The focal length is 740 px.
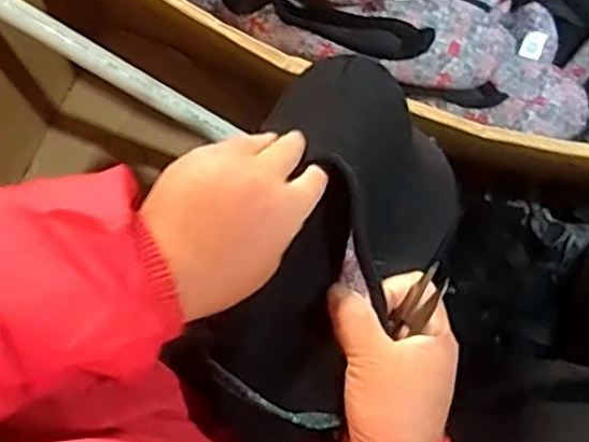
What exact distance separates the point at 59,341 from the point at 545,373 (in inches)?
14.68

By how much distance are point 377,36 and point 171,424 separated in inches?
17.43

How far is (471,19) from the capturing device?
72.3 centimetres

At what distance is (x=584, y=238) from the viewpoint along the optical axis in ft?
2.629

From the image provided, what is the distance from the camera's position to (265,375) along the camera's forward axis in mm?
408

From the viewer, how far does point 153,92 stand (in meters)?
0.687

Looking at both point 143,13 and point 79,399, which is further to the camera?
point 143,13

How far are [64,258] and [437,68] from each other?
0.463 metres

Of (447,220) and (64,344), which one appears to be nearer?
(64,344)

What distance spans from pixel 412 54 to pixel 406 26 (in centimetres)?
3.7

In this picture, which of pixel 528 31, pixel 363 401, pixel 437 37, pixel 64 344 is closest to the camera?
pixel 64 344

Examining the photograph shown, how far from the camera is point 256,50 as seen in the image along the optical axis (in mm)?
638

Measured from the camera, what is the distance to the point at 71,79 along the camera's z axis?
2.905ft

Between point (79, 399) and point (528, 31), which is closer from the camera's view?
point (79, 399)

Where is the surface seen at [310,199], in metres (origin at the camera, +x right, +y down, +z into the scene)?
(0.009, -0.012, 0.420)

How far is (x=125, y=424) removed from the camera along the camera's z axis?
419mm

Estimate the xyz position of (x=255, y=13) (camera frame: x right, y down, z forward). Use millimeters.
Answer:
(-37, -200, 705)

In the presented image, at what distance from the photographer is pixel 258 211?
390 millimetres

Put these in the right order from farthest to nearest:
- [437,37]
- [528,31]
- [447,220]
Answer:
1. [528,31]
2. [437,37]
3. [447,220]

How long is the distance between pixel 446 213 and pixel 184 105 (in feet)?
0.961

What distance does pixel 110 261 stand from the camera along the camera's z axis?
35.6cm

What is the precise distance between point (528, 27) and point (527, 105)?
102 millimetres

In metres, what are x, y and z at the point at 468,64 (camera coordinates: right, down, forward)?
(0.167, -0.151, 0.714)
